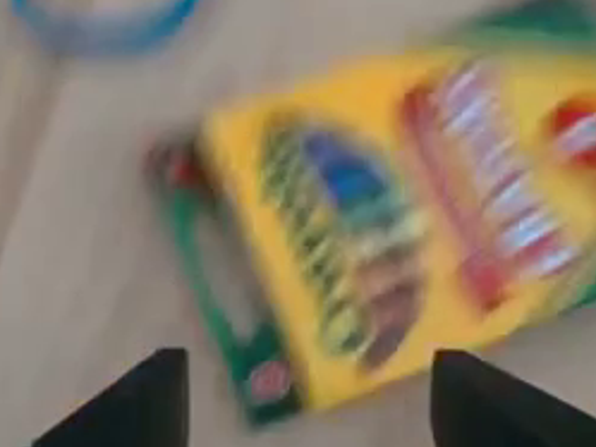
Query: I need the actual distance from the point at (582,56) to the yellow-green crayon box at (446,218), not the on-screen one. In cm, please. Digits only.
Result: 5.1
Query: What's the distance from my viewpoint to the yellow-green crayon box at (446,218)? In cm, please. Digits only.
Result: 17.7
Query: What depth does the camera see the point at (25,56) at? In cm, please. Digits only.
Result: 19.2
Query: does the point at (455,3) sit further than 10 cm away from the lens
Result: Yep.
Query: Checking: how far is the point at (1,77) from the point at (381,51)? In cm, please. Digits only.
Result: 9.5
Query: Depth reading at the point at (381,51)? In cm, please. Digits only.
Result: 19.6
